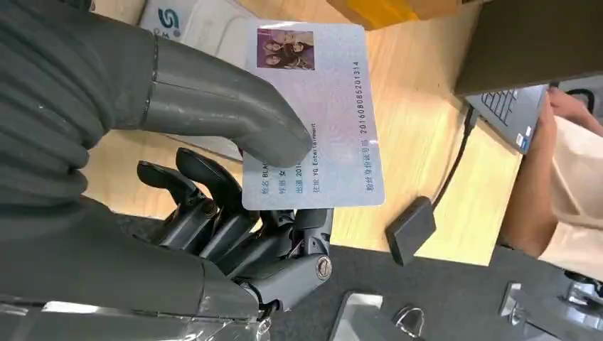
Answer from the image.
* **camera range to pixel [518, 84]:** 38.6 centimeters
